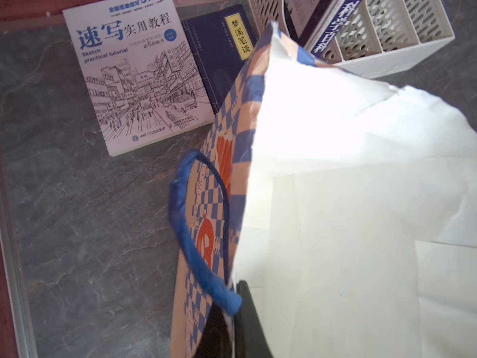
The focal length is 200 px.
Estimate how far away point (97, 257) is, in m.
0.325
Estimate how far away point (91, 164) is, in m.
0.340
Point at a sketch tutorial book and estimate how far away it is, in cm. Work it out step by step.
Position in the image: (137, 80)
Edges: (86, 84), (190, 49)
Size in pixels = sqrt((190 - 86)^2 + (84 - 49)^2) = 110 px
Real size: about 18.9 cm
Distance = focal length * real size / size in pixels = 200 * 18.9 / 110 = 34.4 cm
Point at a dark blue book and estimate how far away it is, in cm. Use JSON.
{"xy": [220, 52], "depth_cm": 38.9}
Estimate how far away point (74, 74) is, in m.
0.355
